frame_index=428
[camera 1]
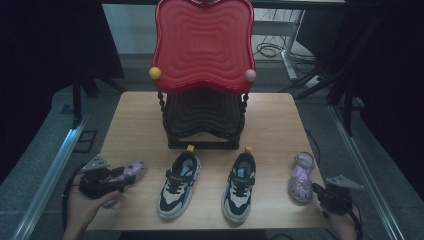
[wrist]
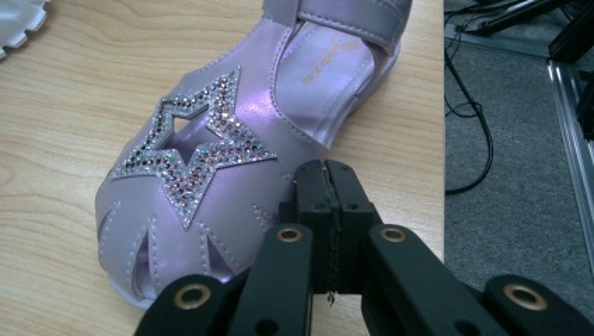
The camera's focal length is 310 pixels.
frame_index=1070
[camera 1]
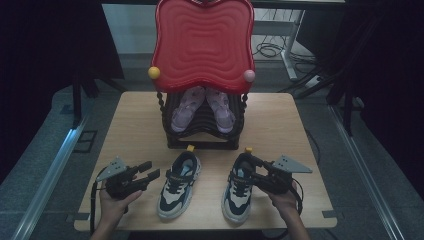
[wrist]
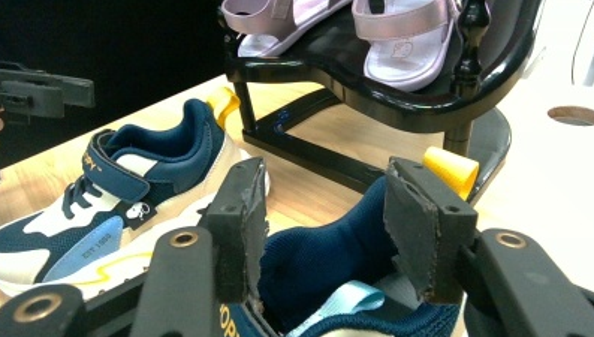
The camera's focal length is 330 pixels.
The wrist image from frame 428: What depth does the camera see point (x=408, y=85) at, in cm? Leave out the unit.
17.2
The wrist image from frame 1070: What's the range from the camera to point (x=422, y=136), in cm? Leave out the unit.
35.8
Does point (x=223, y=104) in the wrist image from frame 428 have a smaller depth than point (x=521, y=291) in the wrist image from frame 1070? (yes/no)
no
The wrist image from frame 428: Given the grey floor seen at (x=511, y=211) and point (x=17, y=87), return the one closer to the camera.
point (x=17, y=87)
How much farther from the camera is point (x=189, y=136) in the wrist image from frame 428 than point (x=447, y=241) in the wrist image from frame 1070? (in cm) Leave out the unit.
3.3
